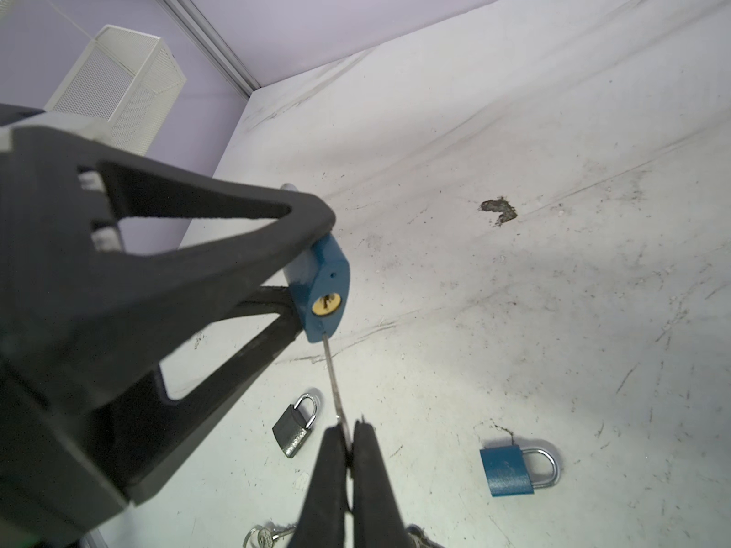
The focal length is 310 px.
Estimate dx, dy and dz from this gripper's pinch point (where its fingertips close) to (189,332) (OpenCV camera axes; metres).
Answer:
(-0.029, -0.037, -0.035)

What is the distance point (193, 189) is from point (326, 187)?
326 mm

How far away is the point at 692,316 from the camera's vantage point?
0.642 ft

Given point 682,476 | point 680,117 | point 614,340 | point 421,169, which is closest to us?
point 682,476

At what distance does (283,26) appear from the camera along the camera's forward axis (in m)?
0.52

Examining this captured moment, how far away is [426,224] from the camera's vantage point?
1.007ft

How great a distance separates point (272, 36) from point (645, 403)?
67.7 centimetres

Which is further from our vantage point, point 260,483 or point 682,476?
point 260,483

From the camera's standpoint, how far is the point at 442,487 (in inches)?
8.72

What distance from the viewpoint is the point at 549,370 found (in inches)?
8.57

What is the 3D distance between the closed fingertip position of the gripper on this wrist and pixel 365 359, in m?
0.19

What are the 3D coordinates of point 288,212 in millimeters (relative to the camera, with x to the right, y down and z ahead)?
(-25, -19, 97)

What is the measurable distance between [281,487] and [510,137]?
0.37 metres

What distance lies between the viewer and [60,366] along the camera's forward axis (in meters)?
0.04

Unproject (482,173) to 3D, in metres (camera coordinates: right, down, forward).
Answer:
(0.110, -0.090, 0.298)

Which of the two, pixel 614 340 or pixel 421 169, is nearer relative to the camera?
pixel 614 340

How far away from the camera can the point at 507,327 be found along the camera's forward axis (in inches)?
9.42

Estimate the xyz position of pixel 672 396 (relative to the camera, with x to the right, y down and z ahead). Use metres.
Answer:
(0.173, 0.064, 0.188)

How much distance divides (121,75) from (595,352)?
0.66 meters

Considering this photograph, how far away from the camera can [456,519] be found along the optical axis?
211 millimetres

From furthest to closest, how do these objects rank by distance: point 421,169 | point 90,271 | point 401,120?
point 401,120, point 421,169, point 90,271

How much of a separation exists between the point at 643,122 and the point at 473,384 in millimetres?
229

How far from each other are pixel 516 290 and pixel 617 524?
135 mm

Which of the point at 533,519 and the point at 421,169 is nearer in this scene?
the point at 533,519

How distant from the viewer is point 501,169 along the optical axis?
29.0 cm

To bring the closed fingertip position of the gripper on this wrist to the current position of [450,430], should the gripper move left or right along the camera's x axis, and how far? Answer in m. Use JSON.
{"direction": "right", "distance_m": 0.068}

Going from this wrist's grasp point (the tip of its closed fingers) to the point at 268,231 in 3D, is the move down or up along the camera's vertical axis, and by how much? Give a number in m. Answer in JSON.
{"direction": "up", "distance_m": 0.059}
